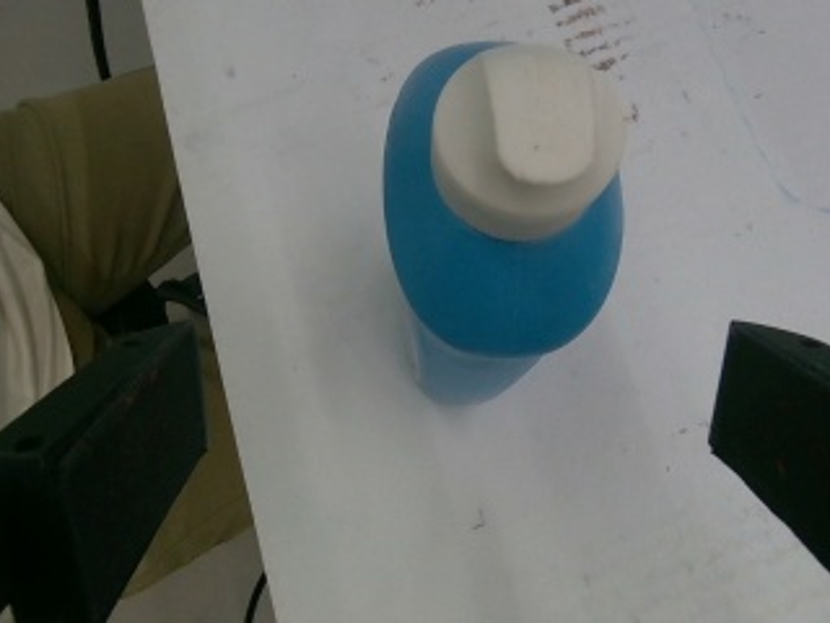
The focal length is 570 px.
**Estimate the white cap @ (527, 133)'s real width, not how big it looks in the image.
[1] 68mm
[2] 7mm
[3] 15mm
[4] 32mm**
4

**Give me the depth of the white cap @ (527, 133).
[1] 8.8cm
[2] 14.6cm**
1

